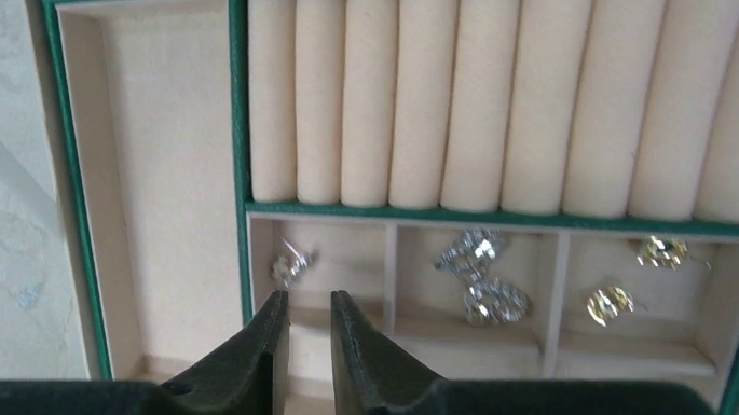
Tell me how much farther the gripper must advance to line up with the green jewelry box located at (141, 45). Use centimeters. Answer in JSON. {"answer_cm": 7.9}
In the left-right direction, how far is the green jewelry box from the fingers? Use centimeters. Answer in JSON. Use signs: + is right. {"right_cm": -5.9}
